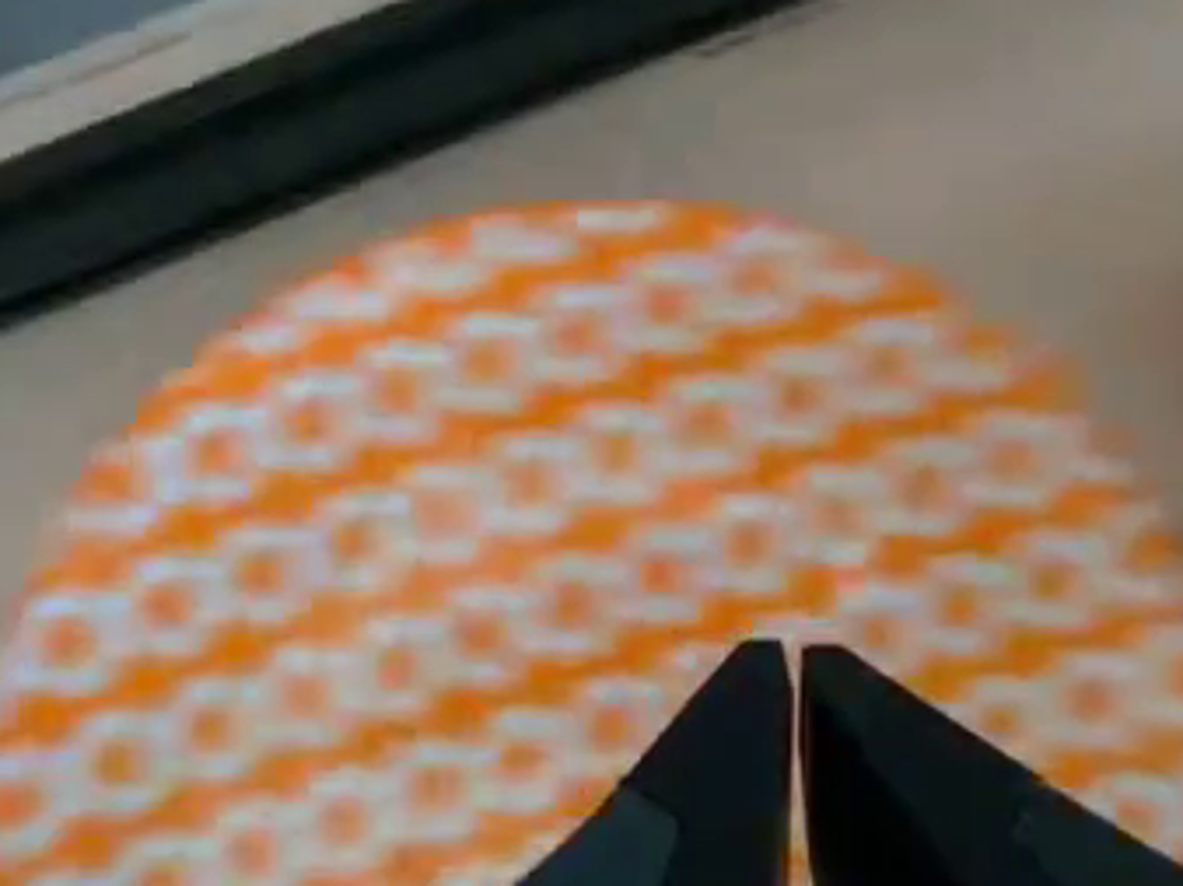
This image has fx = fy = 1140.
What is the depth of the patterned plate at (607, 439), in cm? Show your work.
True span: about 19.0 cm
Edges: (36, 579), (1162, 527)
Span in pixels = sqrt((1162 - 36)^2 + (579 - 527)^2) = 1127 px
Depth = focal length * true span / span in pixels = 1140 * 19.0 / 1127 = 19.2 cm
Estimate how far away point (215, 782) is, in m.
0.192
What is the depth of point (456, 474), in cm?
20.0
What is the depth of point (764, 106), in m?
0.217
